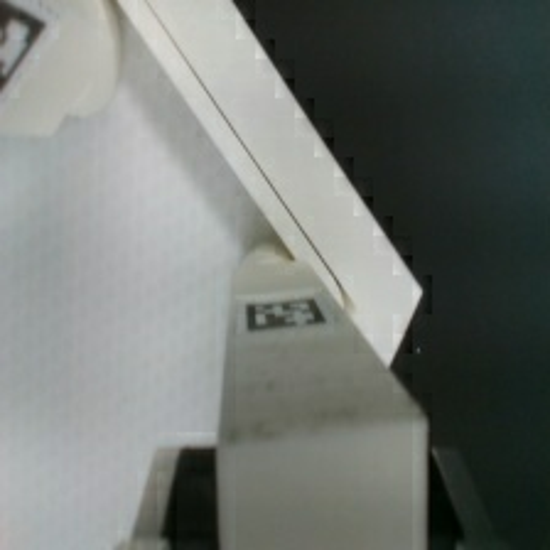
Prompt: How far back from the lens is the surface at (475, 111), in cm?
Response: 19 cm

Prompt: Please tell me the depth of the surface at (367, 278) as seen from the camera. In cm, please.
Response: 16 cm

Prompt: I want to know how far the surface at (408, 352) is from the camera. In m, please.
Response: 0.20 m

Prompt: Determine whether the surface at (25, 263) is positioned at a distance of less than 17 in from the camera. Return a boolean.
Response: True

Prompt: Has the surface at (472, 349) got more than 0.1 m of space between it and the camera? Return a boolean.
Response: True

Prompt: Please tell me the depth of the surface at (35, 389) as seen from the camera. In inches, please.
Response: 7 in

